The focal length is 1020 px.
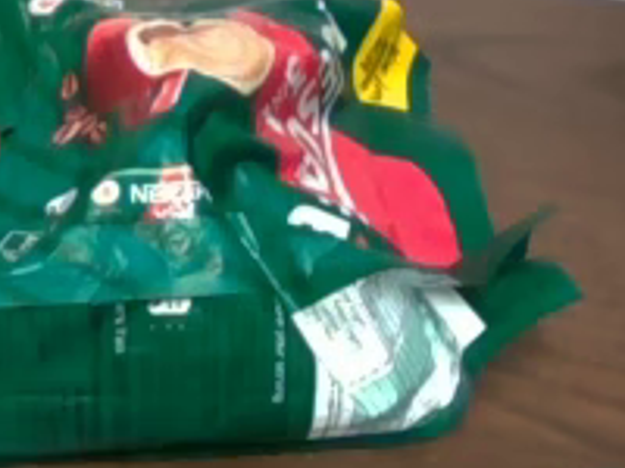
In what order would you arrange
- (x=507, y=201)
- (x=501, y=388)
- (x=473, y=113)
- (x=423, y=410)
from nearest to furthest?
(x=423, y=410) < (x=501, y=388) < (x=507, y=201) < (x=473, y=113)

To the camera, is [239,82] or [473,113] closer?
[239,82]

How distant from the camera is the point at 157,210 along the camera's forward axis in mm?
274

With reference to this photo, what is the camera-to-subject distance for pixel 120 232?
0.27 metres

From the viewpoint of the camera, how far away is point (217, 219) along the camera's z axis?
0.28 metres

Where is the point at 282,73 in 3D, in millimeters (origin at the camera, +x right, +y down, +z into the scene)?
(-11, -55, 343)

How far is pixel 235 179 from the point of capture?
0.30 meters

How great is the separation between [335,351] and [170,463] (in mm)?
64

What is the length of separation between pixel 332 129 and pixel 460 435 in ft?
0.41

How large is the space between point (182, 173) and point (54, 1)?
0.408ft

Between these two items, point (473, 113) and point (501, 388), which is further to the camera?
point (473, 113)

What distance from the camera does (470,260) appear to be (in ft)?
1.07

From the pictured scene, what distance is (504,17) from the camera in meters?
0.58

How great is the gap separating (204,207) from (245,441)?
0.248 ft

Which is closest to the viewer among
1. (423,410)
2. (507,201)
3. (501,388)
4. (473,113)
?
(423,410)

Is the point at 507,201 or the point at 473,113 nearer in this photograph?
the point at 507,201

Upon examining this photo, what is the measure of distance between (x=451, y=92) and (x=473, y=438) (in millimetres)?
222

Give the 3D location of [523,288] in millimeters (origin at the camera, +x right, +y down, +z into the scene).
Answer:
(64, 16, 318)

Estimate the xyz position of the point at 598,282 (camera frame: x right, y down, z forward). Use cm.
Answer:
(10.9, 1.8, 39.9)

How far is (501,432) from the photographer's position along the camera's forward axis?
0.33 meters

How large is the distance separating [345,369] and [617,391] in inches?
4.38

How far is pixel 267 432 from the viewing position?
30.0cm

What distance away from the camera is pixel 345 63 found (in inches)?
16.19
